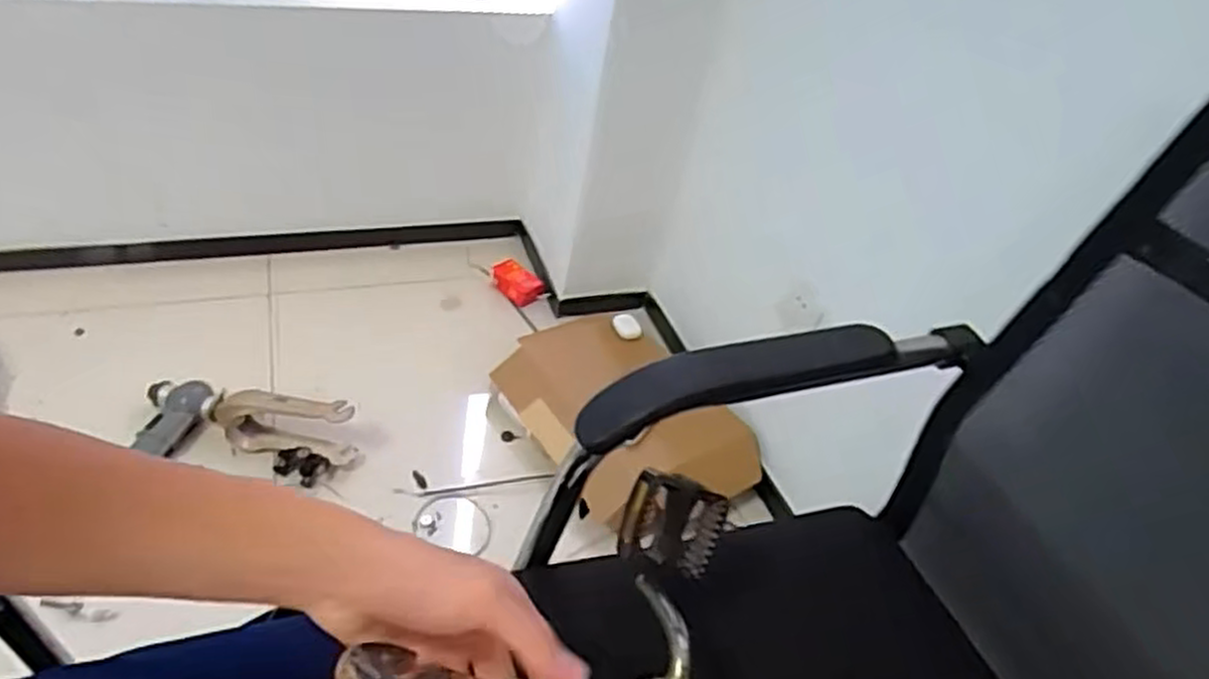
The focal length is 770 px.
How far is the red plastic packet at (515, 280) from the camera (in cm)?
169.3
